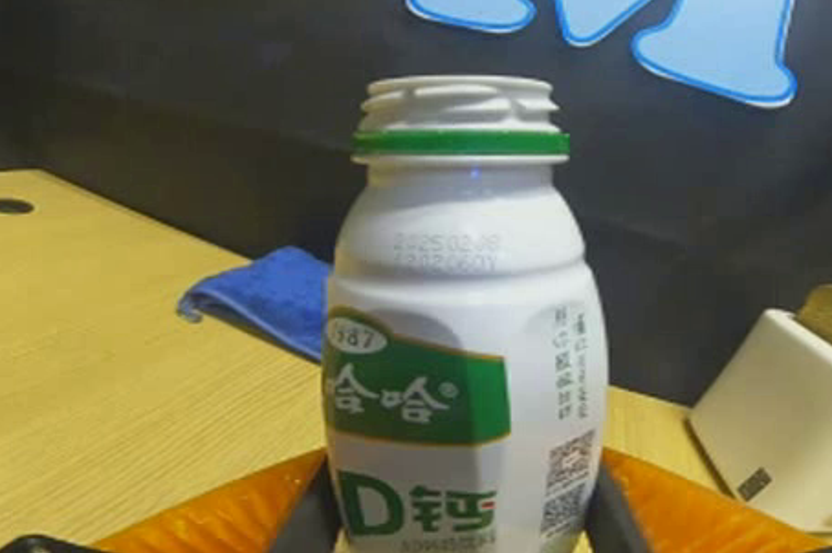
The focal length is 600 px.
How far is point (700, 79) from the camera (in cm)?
48.2
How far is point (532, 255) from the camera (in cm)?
10.4
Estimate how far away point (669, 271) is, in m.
0.537
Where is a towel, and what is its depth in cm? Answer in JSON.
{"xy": [220, 297], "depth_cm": 44.5}
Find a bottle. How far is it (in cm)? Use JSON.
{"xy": [464, 334], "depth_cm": 10.0}
